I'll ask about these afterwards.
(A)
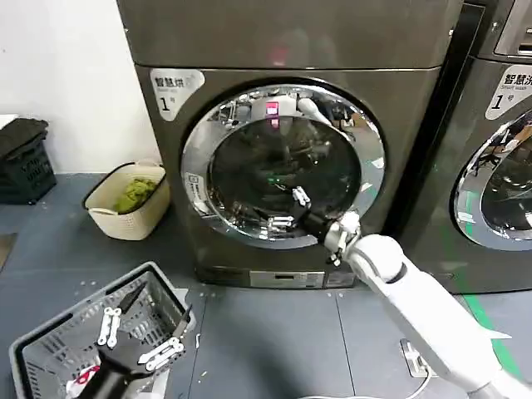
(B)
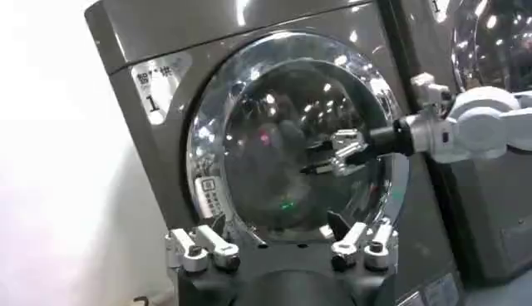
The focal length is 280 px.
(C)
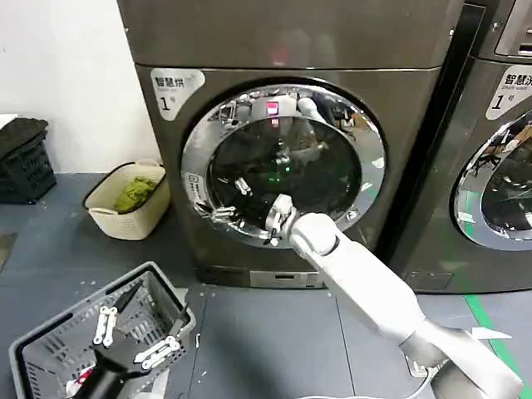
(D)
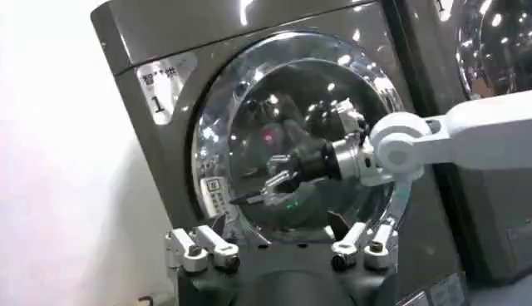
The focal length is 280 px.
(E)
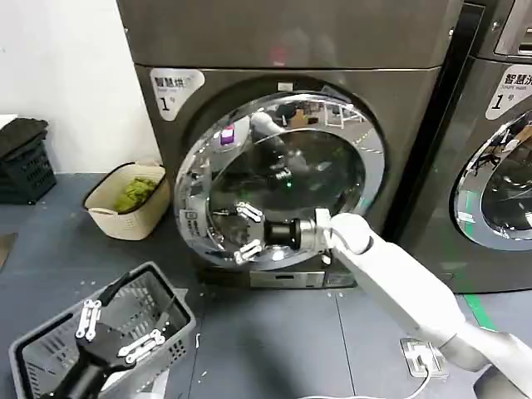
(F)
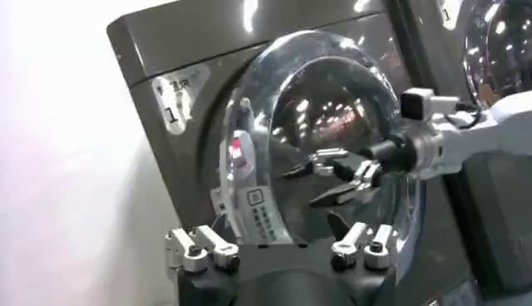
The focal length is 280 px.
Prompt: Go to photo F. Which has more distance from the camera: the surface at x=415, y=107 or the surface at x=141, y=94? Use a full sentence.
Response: For the surface at x=141, y=94 versus the surface at x=415, y=107, the deeper object is the surface at x=141, y=94.

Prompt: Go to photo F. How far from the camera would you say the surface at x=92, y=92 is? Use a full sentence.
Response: The distance from the camera to the surface at x=92, y=92 is 47.6 in.

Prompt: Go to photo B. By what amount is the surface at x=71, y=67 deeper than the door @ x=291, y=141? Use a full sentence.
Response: Along the depth axis, the surface at x=71, y=67 lies beyond the door @ x=291, y=141 by 21.7 in.

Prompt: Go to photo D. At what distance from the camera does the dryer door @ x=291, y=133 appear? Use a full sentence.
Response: Measured from the camera, the dryer door @ x=291, y=133 is 24.2 in away.

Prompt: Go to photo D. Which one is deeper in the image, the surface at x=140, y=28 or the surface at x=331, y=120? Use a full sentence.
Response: Between the surface at x=331, y=120 and the surface at x=140, y=28, the one lying at greater depth is the surface at x=331, y=120.

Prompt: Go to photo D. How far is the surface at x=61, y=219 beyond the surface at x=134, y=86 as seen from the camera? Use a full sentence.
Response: Relative to the surface at x=134, y=86, the surface at x=61, y=219 is further back by 24.7 in.

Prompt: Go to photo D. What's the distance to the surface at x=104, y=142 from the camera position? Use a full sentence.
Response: Looking through the camera, the surface at x=104, y=142 is about 47.9 in away.

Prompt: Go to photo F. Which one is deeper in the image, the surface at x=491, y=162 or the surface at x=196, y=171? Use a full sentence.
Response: Out of the surface at x=196, y=171 and the surface at x=491, y=162, the one further from the camera is the surface at x=491, y=162.

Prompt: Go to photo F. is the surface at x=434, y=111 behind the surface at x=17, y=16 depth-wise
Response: no

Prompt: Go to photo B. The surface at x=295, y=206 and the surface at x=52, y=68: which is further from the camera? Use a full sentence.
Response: Between the surface at x=295, y=206 and the surface at x=52, y=68, the more distant from the lens is the surface at x=52, y=68.

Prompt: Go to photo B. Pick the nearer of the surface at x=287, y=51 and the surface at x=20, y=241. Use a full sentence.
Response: In the depth comparison of the surface at x=287, y=51 and the surface at x=20, y=241, the closer one is the surface at x=287, y=51.

